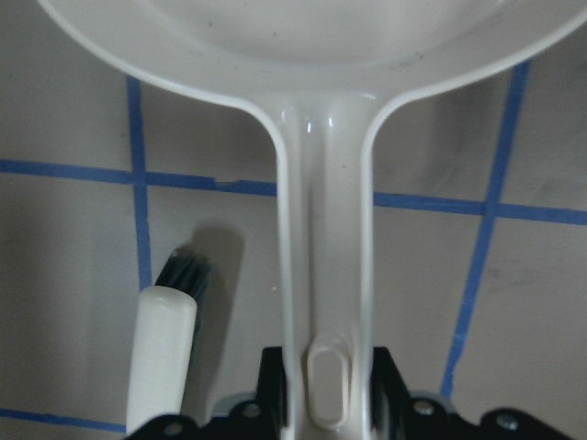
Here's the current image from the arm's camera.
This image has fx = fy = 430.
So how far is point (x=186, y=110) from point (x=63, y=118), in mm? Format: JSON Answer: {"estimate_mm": 87}
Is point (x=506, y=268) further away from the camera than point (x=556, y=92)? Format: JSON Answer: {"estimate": true}
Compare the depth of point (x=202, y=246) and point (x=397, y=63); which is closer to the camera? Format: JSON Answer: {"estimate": "point (x=397, y=63)"}
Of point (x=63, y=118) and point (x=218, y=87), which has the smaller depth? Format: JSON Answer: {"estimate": "point (x=218, y=87)"}
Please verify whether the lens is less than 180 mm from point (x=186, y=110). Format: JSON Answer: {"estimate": false}
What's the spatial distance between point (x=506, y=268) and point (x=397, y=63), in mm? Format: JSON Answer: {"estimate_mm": 194}
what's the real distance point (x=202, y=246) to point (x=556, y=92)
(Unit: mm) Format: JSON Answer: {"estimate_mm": 255}
